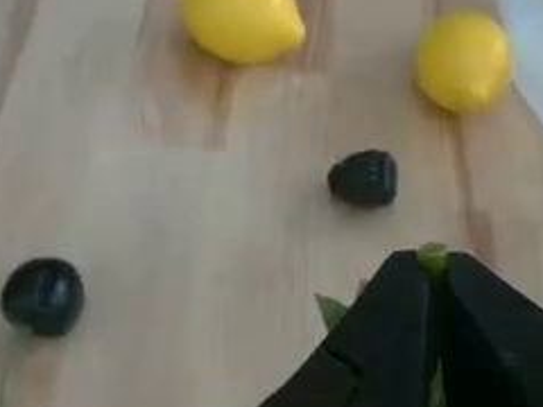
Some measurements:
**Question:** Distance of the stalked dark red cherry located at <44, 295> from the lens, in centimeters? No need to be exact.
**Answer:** around 23 cm

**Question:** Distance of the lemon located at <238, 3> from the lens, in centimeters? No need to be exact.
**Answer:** around 30 cm

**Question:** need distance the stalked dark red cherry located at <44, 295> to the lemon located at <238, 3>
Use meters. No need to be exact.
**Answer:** around 0.14 m

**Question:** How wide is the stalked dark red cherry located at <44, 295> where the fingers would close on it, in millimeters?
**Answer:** around 24 mm

